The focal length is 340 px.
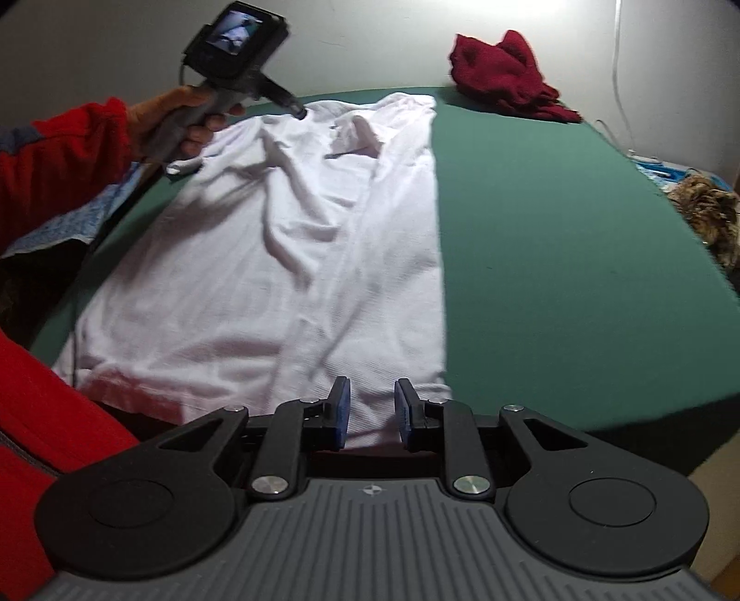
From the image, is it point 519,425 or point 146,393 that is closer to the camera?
point 519,425

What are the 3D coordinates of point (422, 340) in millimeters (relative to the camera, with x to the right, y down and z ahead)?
(29, 24, 200)

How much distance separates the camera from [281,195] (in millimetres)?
322

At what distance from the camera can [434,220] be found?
10.87 inches

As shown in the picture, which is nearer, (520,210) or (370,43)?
(520,210)

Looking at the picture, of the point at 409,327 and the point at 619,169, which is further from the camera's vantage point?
the point at 619,169

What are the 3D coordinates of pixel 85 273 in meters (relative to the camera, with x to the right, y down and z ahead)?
(-0.352, -0.033, 0.296)

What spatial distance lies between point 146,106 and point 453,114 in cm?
44.4

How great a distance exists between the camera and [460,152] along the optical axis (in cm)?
37.2

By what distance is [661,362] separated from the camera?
16.4 centimetres

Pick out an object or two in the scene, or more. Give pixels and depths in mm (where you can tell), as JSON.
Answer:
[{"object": "green table", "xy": [555, 254], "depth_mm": 240}, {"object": "red sleeve", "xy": [60, 157]}, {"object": "white shirt", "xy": [278, 259], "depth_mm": 258}, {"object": "crumpled dark red garment", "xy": [504, 76], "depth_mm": 460}]

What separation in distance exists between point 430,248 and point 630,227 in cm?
21.6

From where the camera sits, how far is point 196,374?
192 millimetres

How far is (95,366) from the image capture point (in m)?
0.199

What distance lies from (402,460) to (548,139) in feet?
1.520

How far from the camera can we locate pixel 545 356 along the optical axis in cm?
18.3

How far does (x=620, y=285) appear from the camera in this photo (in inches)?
8.37
